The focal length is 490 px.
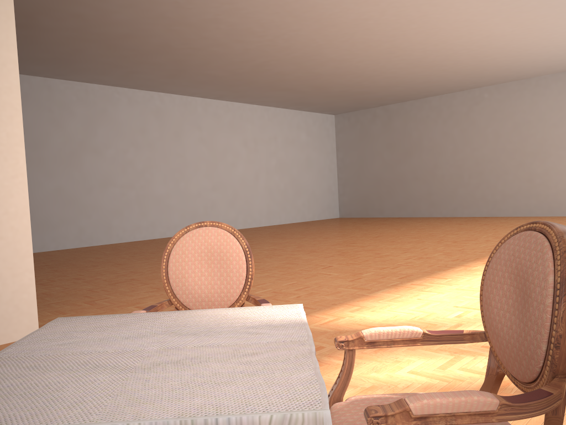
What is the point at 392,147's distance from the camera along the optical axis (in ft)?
57.2

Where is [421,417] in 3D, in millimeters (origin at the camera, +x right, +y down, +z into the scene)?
(263, 377, 931)

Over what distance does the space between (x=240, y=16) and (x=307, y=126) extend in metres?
9.95

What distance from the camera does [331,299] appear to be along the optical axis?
469cm

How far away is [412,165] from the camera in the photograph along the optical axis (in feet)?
55.5

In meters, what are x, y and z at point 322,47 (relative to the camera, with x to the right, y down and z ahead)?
(0.81, -3.51, 10.08)

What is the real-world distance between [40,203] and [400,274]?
8.85m

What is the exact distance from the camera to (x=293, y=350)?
43.1 inches

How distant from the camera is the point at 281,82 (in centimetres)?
1308

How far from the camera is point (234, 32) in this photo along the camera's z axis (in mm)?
8881

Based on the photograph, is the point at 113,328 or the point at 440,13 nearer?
the point at 113,328

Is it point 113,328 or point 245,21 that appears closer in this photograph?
point 113,328

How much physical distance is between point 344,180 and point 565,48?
30.0ft

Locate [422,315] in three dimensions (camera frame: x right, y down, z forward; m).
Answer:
(1.12, 0.78, 3.93)

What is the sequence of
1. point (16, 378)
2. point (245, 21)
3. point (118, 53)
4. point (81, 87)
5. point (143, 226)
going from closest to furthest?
point (16, 378) < point (245, 21) < point (118, 53) < point (81, 87) < point (143, 226)

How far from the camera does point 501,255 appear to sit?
1267mm

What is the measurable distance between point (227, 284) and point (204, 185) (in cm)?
1281

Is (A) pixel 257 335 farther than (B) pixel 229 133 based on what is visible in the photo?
No

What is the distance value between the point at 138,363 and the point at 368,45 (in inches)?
396

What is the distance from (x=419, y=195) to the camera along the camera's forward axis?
1683 centimetres

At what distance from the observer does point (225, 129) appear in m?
15.2

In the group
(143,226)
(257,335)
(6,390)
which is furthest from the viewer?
(143,226)

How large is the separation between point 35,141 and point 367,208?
1144 centimetres
